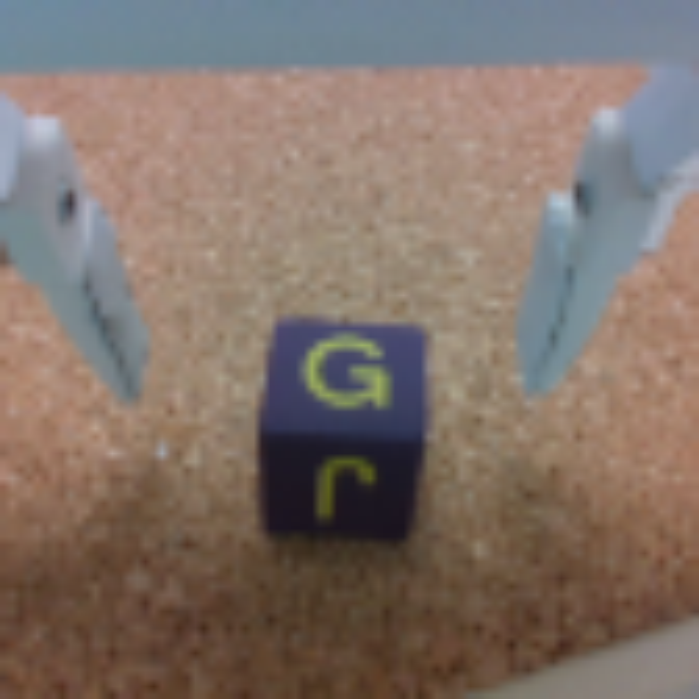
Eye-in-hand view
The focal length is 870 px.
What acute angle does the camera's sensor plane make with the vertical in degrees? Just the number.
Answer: 45
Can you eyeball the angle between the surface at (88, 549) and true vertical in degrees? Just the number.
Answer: 90
